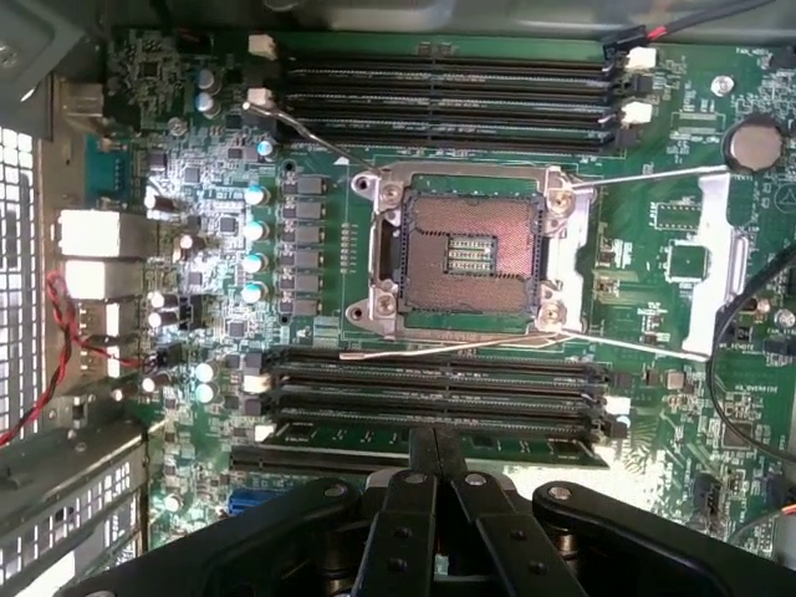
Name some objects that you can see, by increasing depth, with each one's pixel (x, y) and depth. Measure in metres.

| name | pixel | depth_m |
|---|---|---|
| red wire | [64, 312] | 0.192 |
| black memory slot | [524, 91] | 0.198 |
| black memory slot | [464, 65] | 0.199 |
| black memory slot | [370, 137] | 0.204 |
| black memory slot | [590, 372] | 0.205 |
| black cable | [738, 535] | 0.210 |
| black memory slot | [266, 458] | 0.211 |
| green computer motherboard | [270, 233] | 0.211 |
| black memory slot | [403, 404] | 0.212 |
| blue connector slot | [240, 500] | 0.213 |

